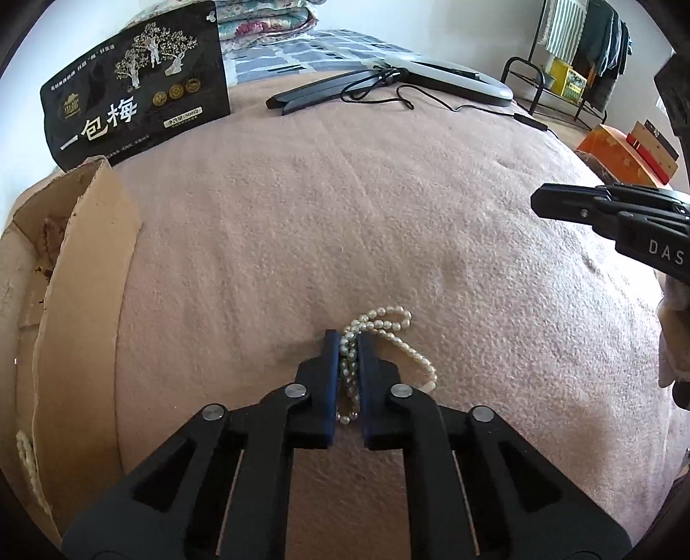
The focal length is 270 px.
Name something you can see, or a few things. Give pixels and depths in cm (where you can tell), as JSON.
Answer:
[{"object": "pink blanket", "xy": [345, 207], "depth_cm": 16.4}, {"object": "open cardboard box", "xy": [73, 267]}, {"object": "orange box", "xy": [621, 151]}, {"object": "white pearl necklace", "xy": [380, 328]}, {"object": "metal rack", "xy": [541, 94]}]

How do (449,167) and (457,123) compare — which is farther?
(457,123)

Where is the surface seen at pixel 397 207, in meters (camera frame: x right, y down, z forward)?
(0.033, -0.042, 0.166)

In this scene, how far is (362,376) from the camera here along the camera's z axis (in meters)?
0.09

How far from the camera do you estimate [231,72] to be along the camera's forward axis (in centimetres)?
41.1

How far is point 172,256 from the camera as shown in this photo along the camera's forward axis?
13.8cm

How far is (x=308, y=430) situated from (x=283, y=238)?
107 millimetres

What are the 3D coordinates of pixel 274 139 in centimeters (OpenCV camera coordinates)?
(-6.3, -11.7, 20.9)

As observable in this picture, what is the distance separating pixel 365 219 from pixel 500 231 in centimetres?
9.5

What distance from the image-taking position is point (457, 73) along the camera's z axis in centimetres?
38.9

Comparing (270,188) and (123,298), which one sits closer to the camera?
(123,298)

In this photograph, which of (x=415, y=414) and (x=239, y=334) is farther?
(x=239, y=334)

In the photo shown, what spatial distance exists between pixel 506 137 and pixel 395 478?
0.35m

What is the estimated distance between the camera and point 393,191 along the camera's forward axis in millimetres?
174

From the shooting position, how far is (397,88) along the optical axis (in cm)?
29.4

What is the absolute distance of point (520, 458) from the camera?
0.05m

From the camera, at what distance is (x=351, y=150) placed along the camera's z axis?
20.1 cm
